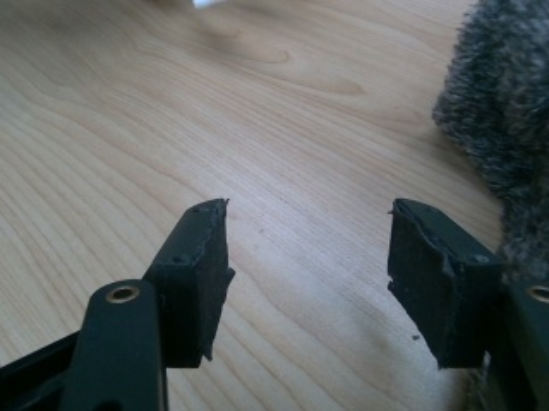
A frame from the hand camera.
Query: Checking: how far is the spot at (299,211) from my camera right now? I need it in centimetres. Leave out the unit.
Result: 16.6
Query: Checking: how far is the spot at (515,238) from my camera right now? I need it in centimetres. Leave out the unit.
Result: 13.1
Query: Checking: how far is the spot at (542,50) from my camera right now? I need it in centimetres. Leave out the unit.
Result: 11.0
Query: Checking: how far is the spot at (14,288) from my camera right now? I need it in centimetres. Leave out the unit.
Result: 16.9
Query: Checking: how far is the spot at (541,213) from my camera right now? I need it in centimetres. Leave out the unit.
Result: 12.7
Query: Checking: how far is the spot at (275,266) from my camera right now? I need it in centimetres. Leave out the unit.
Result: 15.5
